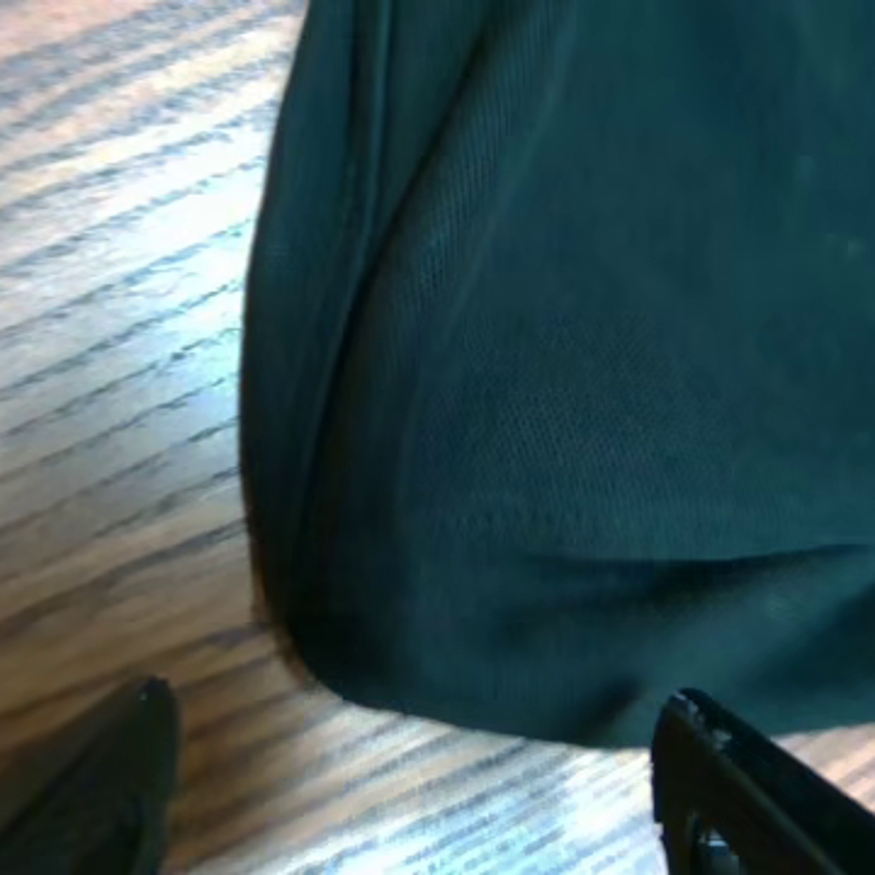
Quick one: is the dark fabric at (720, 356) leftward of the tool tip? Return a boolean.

False

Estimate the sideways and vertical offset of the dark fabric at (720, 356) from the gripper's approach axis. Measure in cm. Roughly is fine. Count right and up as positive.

[5, 3]

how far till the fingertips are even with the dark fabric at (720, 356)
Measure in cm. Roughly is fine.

5

